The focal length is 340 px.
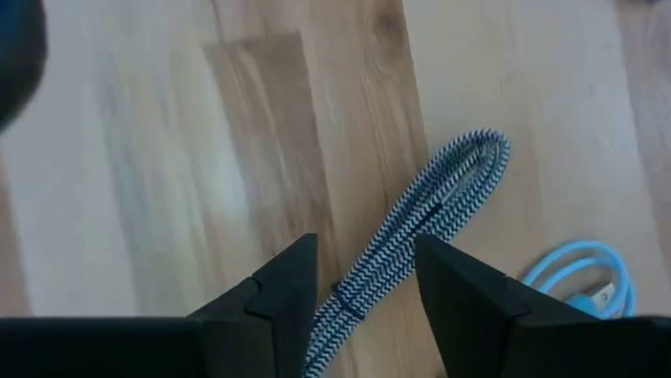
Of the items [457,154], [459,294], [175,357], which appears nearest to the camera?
[175,357]

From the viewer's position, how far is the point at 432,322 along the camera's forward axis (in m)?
0.093

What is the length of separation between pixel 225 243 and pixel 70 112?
0.282ft

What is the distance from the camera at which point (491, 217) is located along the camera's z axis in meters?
0.146

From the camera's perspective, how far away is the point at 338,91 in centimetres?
14.4

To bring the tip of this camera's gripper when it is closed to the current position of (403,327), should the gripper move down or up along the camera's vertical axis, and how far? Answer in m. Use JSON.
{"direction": "down", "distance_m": 0.039}

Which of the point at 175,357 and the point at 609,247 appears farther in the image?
the point at 609,247

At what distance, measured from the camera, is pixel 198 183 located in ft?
0.473

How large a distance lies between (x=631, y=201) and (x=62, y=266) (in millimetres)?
248

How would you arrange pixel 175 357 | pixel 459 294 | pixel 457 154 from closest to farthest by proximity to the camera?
pixel 175 357 → pixel 459 294 → pixel 457 154

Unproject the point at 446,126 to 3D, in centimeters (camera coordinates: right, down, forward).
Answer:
(4.6, -2.8, 14.5)

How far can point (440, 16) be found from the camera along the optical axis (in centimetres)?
14.4

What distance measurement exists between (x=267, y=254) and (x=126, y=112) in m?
0.085

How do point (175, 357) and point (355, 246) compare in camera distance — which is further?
point (355, 246)

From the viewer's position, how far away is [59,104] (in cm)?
14.2

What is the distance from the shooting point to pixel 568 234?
0.147 meters

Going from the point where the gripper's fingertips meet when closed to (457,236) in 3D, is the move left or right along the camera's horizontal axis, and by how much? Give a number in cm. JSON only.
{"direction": "right", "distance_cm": 4.2}

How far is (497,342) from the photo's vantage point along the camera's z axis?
0.199ft

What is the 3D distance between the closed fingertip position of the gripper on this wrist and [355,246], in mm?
37

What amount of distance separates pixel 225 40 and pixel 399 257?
0.381ft

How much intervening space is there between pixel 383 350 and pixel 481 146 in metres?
0.095

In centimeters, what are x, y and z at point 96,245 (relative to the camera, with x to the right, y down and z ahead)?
(-10.3, 2.3, 14.4)

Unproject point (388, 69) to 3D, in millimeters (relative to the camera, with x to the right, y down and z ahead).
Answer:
(22, -52, 144)

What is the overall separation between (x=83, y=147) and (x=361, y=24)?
0.129m

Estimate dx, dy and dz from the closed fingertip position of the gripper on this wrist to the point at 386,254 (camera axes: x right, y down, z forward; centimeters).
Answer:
(1.0, 0.6, 2.8)

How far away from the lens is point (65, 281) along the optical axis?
14.4 centimetres
